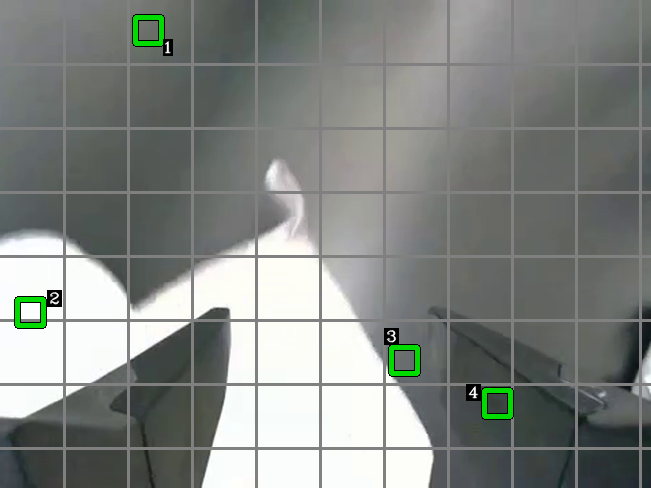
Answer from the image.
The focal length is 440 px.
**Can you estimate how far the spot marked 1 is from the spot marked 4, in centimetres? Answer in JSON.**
{"estimate_cm": 25.6}

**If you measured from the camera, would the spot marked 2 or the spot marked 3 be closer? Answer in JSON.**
{"estimate": "spot marked 2"}

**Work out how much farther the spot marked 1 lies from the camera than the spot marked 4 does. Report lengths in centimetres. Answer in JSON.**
{"estimate_cm": 16.4}

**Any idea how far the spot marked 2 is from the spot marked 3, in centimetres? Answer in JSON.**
{"estimate_cm": 18.1}

